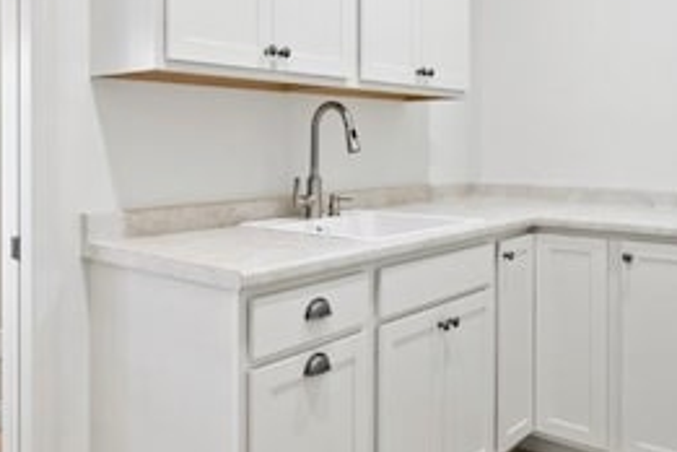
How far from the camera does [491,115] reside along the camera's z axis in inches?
136

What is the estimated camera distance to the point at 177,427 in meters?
1.75

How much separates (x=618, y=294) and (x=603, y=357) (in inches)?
8.9

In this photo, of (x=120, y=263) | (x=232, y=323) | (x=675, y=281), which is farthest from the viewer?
(x=675, y=281)

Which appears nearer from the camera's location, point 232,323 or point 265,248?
point 232,323

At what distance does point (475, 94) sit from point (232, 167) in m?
1.59

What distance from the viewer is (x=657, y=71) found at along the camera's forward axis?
115 inches

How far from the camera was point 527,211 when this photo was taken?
2.80 meters

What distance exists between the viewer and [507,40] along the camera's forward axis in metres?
3.36

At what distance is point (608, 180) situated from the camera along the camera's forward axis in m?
3.11

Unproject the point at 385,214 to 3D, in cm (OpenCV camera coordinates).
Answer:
(18, -6, 275)

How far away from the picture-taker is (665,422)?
2459mm

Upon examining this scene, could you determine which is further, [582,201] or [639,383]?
[582,201]

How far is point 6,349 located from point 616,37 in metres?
2.60

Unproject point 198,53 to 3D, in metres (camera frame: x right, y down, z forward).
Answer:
(-0.37, -0.46, 1.83)

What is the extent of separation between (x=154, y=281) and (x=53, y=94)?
0.57 meters

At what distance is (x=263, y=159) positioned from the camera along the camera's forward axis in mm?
2488

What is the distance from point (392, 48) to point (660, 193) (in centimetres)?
131

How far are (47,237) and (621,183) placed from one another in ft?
7.59

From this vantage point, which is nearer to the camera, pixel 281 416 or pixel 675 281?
pixel 281 416

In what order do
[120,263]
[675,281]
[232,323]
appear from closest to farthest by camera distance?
[232,323]
[120,263]
[675,281]

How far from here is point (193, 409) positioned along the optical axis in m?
1.69

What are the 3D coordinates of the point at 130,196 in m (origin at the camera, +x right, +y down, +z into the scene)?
(-0.60, -0.10, 2.07)
